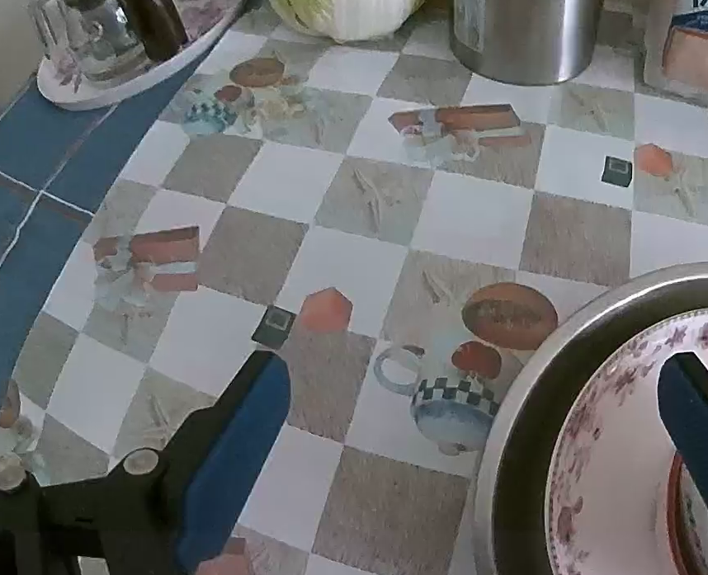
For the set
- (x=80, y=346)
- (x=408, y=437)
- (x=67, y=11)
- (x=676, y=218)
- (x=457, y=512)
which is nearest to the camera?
(x=457, y=512)

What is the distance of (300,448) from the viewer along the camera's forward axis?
0.26 metres

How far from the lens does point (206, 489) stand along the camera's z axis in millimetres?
80

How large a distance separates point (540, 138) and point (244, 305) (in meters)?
0.23

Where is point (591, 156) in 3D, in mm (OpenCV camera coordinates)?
(161, -89, 311)

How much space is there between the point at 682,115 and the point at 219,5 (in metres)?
0.46

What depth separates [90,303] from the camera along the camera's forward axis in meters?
0.33

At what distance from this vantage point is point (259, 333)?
0.29 metres

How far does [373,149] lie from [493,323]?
0.499 feet

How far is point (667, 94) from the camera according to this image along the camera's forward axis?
1.072ft

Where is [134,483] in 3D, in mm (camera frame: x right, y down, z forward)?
(-39, 34, 77)

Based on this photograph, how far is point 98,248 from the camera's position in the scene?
347 mm

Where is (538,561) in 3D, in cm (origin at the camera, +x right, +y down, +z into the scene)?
(6.3, 10.7, 16.3)

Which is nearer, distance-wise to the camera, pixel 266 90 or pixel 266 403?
pixel 266 403

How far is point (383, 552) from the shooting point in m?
0.23

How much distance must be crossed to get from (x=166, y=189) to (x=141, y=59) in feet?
0.57

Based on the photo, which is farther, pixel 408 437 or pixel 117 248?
pixel 117 248

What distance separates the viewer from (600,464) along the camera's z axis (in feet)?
0.64

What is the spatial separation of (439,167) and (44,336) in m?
0.31

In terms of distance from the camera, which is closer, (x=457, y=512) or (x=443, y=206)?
(x=457, y=512)

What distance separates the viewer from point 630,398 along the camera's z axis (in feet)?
0.67

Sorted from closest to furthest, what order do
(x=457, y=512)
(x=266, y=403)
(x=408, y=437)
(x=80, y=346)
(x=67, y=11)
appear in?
(x=266, y=403), (x=457, y=512), (x=408, y=437), (x=80, y=346), (x=67, y=11)

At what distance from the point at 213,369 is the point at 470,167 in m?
0.21
